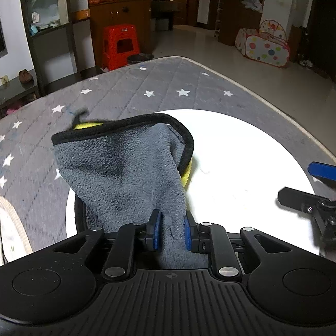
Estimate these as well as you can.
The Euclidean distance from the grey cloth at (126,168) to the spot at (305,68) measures 4.305 meters.
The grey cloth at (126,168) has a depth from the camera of 0.147 meters.
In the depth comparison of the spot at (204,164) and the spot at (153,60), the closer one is the spot at (204,164).
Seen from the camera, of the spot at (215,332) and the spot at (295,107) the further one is the spot at (295,107).
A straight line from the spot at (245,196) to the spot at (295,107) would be 2.044 meters long.
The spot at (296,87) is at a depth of 1.987 meters.
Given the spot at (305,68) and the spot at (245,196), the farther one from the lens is the spot at (305,68).
